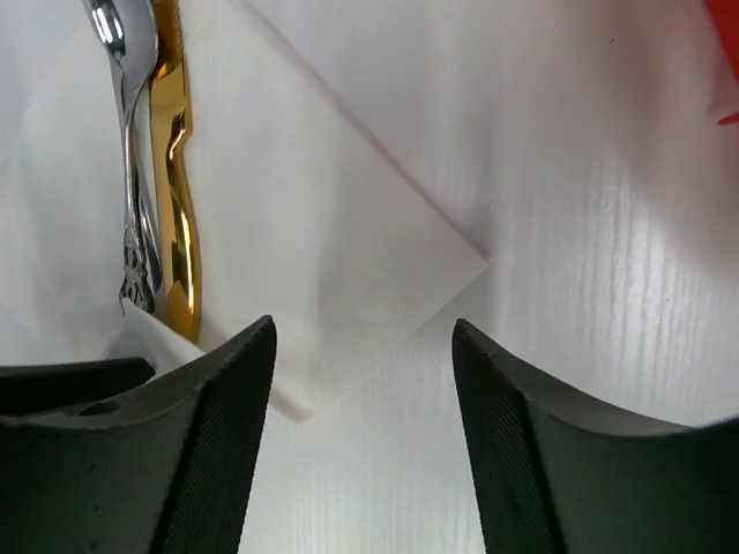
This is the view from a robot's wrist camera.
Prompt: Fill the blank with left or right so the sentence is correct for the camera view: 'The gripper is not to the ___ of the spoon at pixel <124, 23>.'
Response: Left

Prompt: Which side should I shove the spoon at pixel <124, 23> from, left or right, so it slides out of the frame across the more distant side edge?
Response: Left

